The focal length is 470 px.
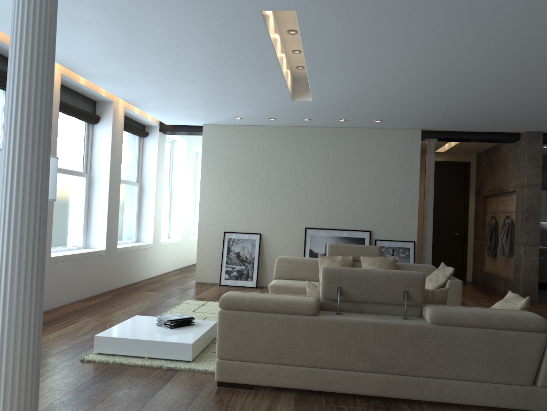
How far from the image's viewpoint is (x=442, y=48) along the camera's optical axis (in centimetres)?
456

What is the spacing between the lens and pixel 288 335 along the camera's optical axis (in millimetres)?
3528

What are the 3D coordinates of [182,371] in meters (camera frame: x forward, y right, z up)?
(3.92, -0.75, -1.37)

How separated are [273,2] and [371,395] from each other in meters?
3.08

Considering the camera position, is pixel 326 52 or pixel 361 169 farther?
pixel 361 169

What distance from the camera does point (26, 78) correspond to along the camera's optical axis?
5.84 feet

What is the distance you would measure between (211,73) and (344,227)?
4061 millimetres

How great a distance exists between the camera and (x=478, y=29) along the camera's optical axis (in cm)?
406

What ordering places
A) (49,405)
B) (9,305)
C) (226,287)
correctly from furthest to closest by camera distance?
(226,287)
(49,405)
(9,305)

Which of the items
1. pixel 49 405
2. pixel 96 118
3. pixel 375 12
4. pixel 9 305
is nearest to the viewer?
pixel 9 305

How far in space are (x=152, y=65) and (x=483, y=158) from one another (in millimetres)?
8013

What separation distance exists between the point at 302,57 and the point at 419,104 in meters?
1.95

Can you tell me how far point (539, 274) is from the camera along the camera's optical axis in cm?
1029

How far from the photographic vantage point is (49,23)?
1.83 m

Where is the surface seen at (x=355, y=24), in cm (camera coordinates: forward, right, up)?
(409, 71, 156)

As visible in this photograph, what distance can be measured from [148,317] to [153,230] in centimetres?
449

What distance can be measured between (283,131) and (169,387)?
599 centimetres

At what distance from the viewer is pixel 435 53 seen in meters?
4.70

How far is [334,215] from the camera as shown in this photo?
340 inches

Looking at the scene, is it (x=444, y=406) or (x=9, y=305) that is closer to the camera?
(x=9, y=305)

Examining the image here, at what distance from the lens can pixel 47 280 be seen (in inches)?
233

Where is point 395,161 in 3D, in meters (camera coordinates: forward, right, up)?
(8.53, 2.19, 0.78)

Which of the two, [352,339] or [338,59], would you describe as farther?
[338,59]
